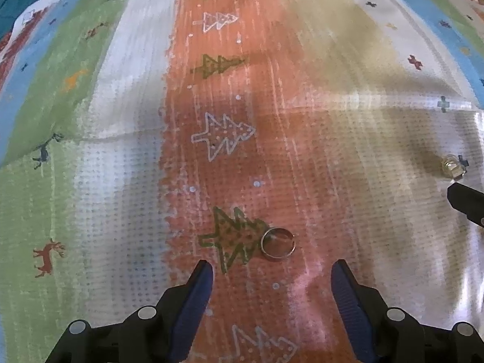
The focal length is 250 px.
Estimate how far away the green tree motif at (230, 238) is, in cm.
14.4
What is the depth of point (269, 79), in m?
0.171
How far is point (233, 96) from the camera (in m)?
0.165
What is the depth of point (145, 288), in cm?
12.2
